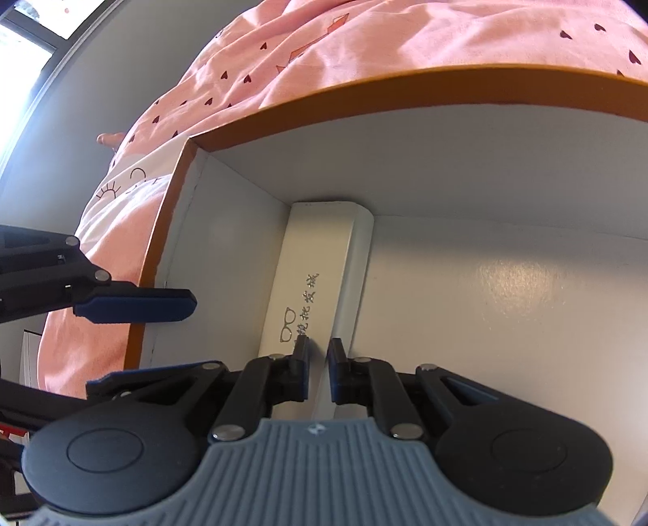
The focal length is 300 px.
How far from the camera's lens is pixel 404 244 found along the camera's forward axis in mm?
183

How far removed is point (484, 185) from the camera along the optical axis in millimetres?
122

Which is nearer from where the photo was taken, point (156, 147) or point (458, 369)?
point (458, 369)

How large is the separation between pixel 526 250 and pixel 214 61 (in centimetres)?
44.4

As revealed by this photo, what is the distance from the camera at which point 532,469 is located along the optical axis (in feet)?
0.125

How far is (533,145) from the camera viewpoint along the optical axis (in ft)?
0.272

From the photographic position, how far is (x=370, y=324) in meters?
0.183

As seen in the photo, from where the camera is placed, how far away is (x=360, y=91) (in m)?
0.088

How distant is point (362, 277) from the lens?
185 millimetres

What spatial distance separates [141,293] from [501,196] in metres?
0.179

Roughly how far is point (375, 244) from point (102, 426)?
17.5cm

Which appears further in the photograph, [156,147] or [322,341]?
[156,147]

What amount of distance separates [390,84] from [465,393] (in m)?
0.096

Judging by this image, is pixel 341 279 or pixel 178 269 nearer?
pixel 178 269

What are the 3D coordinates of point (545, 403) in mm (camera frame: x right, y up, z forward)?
(123, -71, 119)

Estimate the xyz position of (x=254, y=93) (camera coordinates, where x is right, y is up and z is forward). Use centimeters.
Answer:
(-7.8, 21.7, 31.8)

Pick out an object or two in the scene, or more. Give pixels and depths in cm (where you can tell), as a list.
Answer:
- white glasses case (320, 275)
- orange-rimmed box (405, 87): 8.1 cm

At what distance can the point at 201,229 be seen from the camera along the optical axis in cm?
15.5
